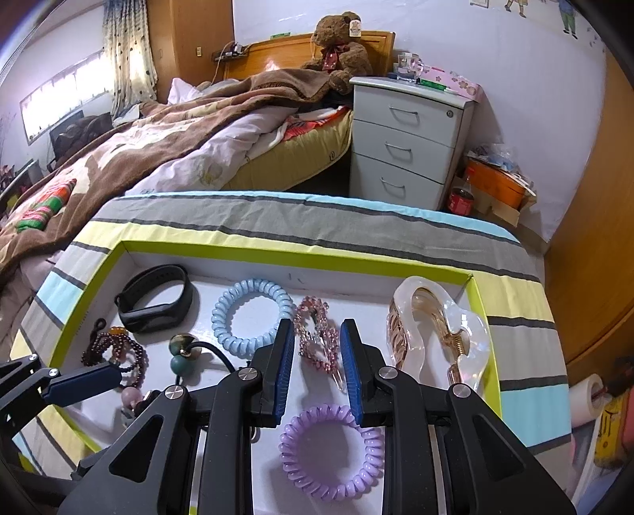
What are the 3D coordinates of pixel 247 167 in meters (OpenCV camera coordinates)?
(-0.189, -0.274, 0.623)

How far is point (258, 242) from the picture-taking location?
20.4 centimetres

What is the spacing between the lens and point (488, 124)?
75.5cm

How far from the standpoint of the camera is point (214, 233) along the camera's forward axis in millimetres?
211

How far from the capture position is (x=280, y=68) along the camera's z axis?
1.218m

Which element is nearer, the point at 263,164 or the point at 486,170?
the point at 263,164

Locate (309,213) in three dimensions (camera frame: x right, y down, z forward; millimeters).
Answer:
(-6, -50, 226)

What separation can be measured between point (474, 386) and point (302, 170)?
802 millimetres

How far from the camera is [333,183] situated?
3.482ft

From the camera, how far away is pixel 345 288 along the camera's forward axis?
0.518ft

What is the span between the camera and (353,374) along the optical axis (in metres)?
0.081

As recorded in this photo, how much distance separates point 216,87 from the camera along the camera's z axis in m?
1.241

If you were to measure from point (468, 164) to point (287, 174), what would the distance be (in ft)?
2.410

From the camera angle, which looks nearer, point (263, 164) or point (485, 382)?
point (485, 382)

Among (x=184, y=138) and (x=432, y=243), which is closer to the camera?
(x=432, y=243)

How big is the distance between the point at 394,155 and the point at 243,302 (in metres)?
0.817

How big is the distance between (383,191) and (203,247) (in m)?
0.873
